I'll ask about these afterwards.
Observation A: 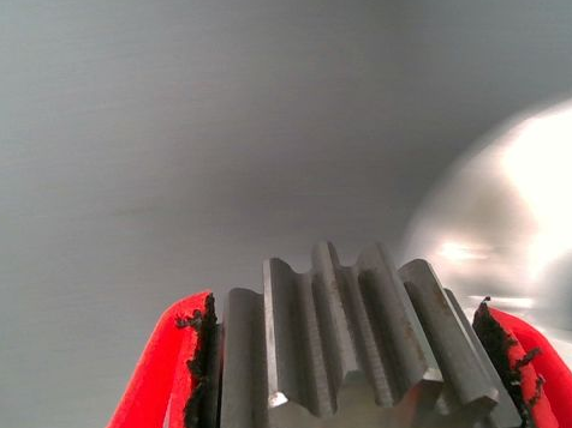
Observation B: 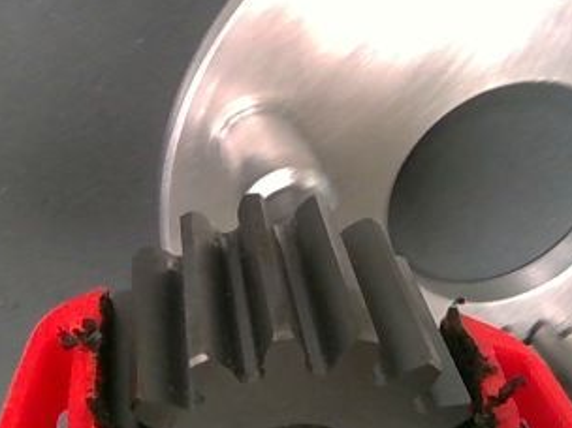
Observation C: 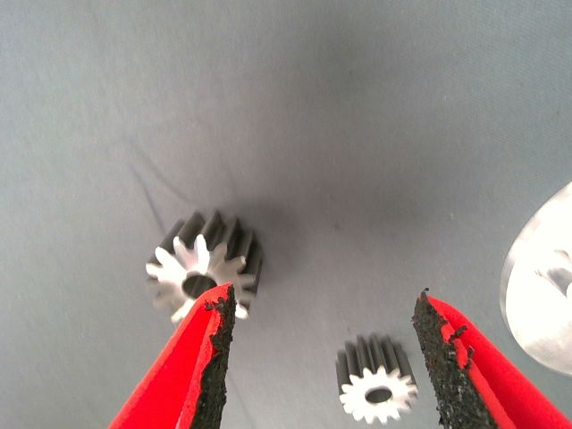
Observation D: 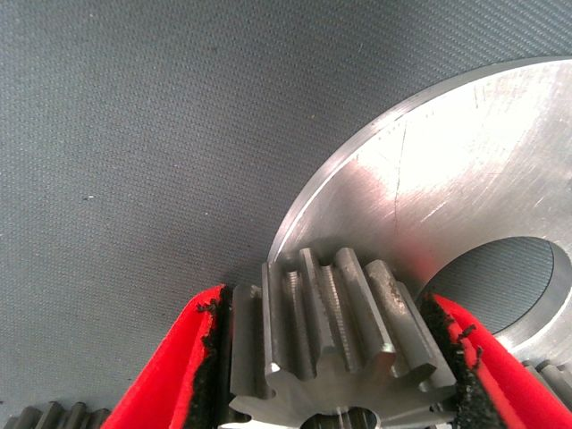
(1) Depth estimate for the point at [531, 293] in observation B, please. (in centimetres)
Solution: approx. 17.7cm
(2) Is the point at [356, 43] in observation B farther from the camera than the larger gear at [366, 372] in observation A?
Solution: yes
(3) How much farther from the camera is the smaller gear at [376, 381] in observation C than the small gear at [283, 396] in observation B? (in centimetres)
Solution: 11.6cm
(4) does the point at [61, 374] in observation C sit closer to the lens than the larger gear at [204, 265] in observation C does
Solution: no
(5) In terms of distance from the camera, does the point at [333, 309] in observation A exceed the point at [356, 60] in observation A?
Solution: no
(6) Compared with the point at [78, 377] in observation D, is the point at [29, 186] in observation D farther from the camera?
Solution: no
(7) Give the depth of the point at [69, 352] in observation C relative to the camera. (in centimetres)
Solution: approx. 22.2cm
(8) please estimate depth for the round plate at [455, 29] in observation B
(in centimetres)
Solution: approx. 13.7cm
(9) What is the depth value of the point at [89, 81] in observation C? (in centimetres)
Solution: approx. 15.3cm
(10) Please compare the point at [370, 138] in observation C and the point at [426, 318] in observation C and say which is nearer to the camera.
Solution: the point at [426, 318] in observation C
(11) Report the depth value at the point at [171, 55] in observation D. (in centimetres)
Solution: approx. 7.1cm
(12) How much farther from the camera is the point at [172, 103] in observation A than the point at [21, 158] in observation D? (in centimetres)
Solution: 5.7cm
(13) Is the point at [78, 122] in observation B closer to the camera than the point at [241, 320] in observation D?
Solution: no
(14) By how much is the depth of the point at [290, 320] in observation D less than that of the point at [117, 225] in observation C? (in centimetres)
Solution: 11.1cm
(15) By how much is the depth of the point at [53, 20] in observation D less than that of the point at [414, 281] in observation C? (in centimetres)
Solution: 12.8cm
